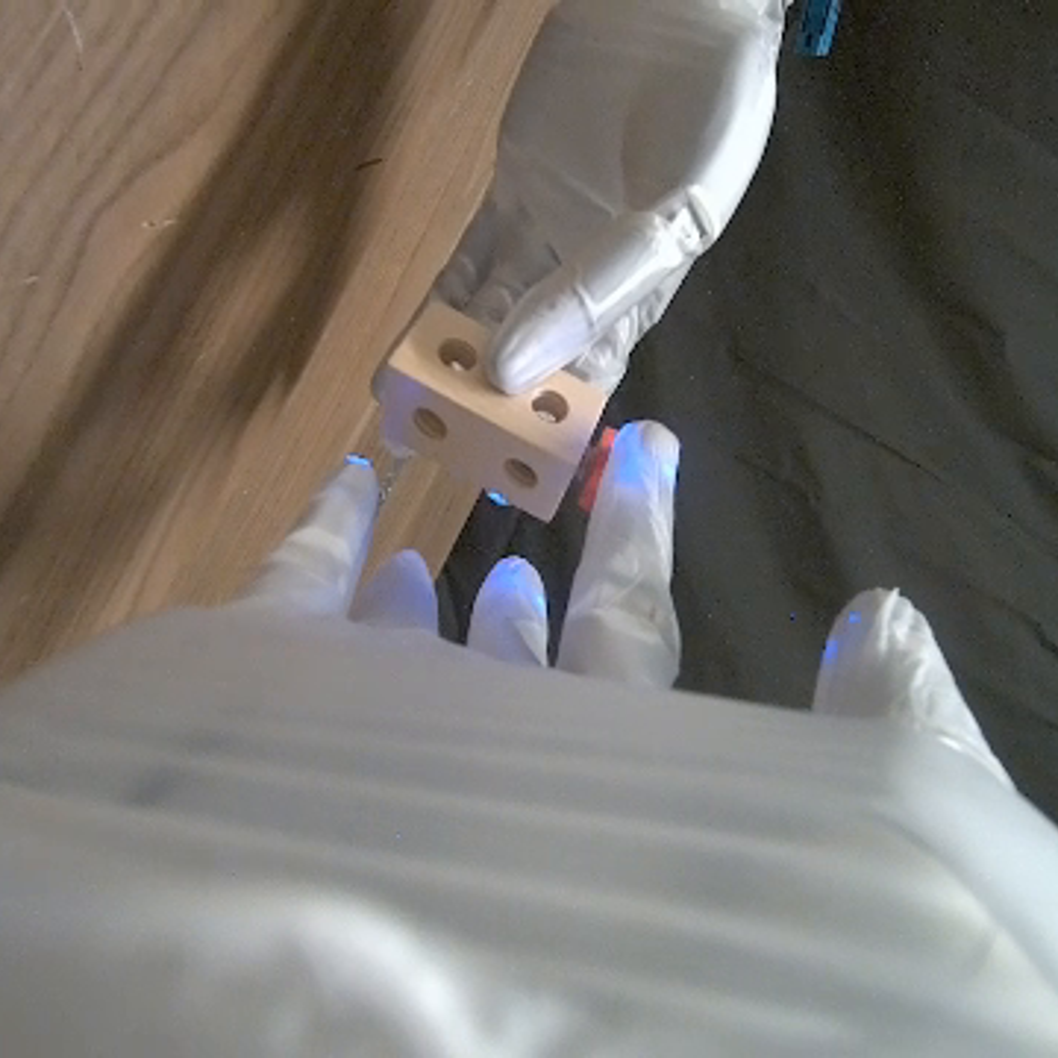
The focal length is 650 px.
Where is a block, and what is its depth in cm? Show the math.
Location: (489, 418)
Opposite edges: (386, 362), (577, 466)
Apparent size = sqrt((577 - 386)**2 + (466 - 362)**2) = 217 px
True size ~ 6.2 cm
Distance from the camera = focal length * true size / apparent size = 650 * 6.2 / 217 = 18.6 cm
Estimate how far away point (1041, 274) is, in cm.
74.9
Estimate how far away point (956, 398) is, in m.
0.75
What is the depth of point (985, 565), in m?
0.73
